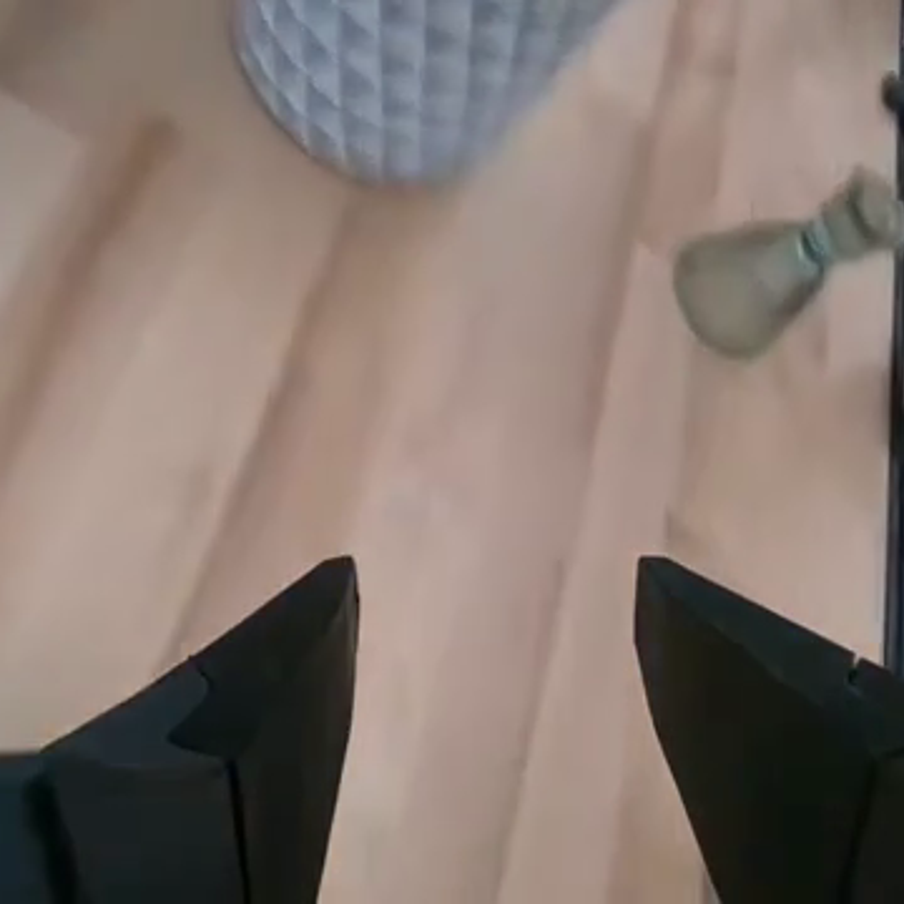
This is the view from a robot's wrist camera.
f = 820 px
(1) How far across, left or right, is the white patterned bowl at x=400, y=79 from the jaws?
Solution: It comes to 2.1 cm left.
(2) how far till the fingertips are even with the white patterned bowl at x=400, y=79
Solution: Roughly 21.8 cm ahead of the tips.
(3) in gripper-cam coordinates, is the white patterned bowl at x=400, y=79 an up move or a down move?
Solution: Up, in the image.
